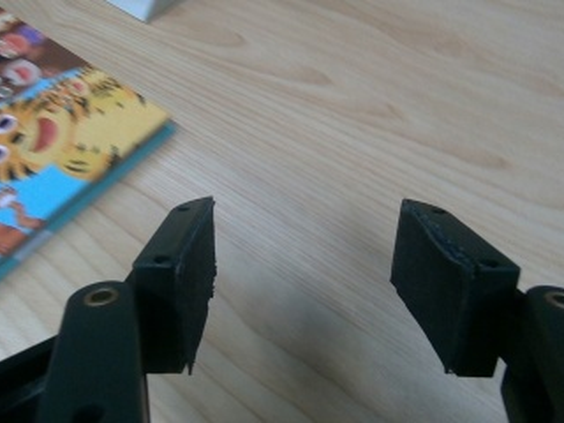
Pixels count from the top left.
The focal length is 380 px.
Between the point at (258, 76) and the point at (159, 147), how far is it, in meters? About 0.059 metres
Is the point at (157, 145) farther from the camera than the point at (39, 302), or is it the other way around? The point at (157, 145)
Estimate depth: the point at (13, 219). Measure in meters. About 0.126 metres
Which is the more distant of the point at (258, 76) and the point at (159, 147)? The point at (258, 76)
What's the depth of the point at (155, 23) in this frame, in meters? About 0.198 metres
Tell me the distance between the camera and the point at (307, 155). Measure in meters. About 0.159 metres
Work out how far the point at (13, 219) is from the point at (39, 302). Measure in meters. About 0.030 metres
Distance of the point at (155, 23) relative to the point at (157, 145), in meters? About 0.083 metres
